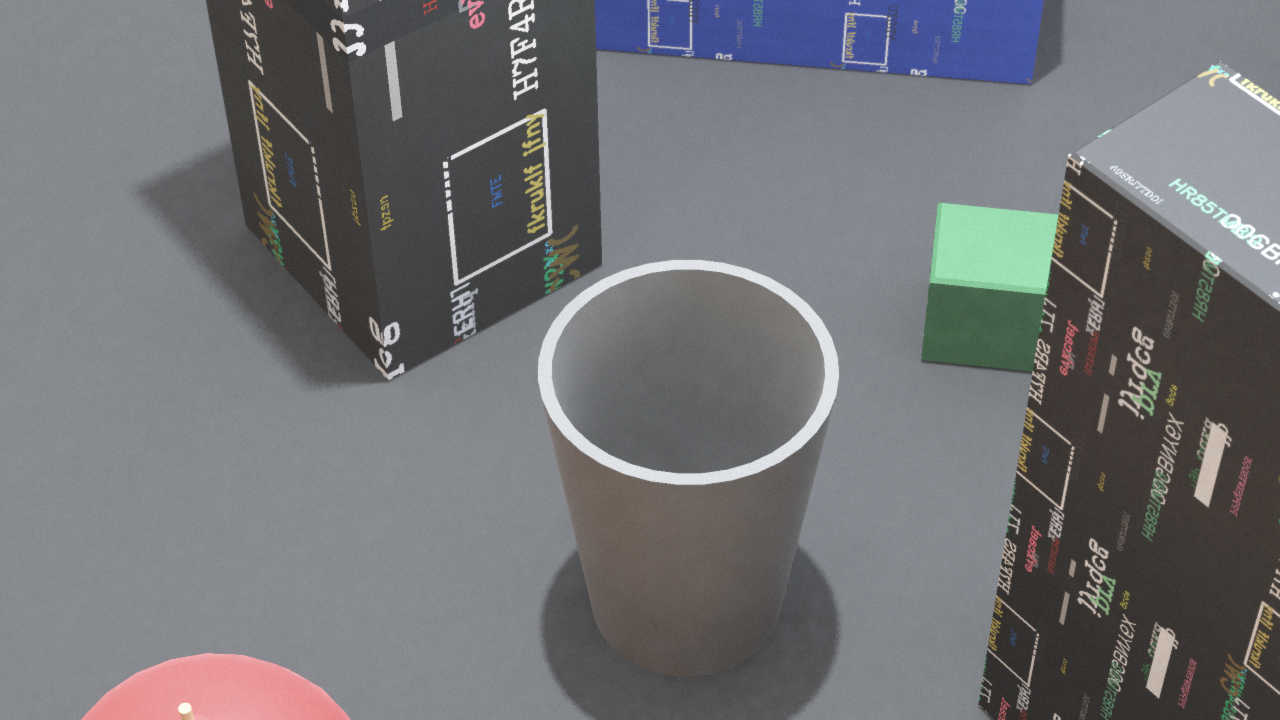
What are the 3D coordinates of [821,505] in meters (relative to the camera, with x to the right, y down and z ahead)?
(0.045, 0.036, 0.624)

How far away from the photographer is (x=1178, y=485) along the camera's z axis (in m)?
0.47

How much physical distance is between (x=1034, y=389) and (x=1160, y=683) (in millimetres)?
69

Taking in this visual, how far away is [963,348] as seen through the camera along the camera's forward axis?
0.65m

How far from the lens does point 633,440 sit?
0.59 metres

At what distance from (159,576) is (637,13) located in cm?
22.5

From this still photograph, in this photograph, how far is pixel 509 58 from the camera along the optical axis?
604 mm

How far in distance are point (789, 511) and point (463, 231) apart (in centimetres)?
13.3

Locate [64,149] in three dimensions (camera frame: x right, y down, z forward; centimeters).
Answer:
(-16.4, -6.0, 71.3)

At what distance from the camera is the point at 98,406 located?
648 mm

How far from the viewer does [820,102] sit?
723mm

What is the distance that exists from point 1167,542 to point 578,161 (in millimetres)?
216

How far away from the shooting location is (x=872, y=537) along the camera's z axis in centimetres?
61.7

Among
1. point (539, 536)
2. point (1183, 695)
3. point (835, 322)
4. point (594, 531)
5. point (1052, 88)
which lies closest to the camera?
point (1183, 695)

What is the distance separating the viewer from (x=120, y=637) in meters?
0.60

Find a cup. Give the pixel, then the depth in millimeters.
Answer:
(687, 408), 590 millimeters

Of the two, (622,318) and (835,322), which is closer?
(622,318)

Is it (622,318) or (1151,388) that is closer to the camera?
(1151,388)
